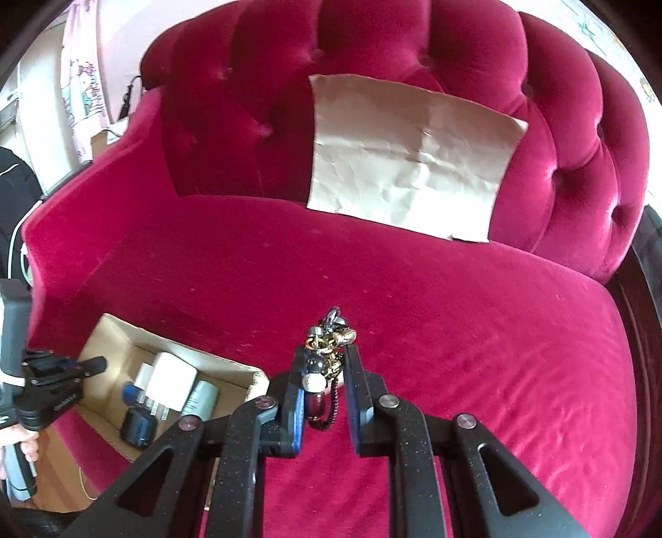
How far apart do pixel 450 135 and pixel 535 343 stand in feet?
0.986

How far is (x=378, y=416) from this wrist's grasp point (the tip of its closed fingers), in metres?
0.059

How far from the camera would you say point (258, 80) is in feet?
1.113

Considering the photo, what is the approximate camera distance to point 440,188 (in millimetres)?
350

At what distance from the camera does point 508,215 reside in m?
0.334

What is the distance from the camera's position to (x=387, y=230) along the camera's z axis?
0.370 meters

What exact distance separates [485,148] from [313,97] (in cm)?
27.7

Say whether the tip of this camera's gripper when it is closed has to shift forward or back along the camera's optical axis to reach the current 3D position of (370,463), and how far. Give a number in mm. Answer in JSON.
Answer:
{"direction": "forward", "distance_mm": 46}

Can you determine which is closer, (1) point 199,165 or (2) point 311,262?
(2) point 311,262

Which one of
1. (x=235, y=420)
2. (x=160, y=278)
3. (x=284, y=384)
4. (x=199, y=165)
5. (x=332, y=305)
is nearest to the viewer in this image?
(x=235, y=420)

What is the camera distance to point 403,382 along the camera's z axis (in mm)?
222

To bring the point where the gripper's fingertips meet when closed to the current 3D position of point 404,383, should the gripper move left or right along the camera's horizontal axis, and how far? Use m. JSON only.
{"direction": "right", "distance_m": 0.072}

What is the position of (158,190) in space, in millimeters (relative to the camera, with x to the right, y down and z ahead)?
(-415, -235, 494)

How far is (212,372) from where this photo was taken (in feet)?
0.670

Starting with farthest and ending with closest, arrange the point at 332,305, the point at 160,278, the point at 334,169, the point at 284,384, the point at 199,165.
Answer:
the point at 199,165 → the point at 334,169 → the point at 160,278 → the point at 332,305 → the point at 284,384

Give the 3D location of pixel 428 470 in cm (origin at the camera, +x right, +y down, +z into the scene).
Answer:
(2.4, 4.4, 4.6)

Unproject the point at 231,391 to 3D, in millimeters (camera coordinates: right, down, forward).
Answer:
(-90, 99, 213)

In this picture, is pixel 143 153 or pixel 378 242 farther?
pixel 143 153

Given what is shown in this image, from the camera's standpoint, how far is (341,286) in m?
0.301

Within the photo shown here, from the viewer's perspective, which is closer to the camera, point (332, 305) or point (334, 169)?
point (332, 305)

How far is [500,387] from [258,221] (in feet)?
1.348

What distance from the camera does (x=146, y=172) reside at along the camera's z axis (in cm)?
44.0

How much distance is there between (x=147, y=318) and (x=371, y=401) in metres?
0.320

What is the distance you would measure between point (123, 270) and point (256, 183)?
0.301 meters

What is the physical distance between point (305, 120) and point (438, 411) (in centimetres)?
43.9

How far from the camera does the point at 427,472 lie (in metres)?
0.045

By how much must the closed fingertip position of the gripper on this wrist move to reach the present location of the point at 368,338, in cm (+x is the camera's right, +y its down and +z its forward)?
(4.2, 1.7, 12.6)
